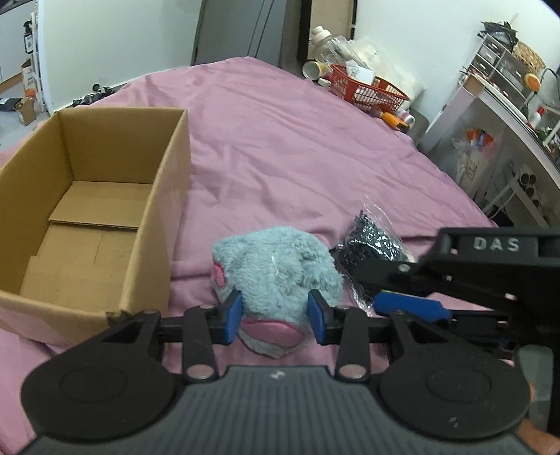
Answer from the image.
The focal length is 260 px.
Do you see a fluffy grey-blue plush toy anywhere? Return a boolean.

true

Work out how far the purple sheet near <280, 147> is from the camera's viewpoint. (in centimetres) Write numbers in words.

thirty-five centimetres

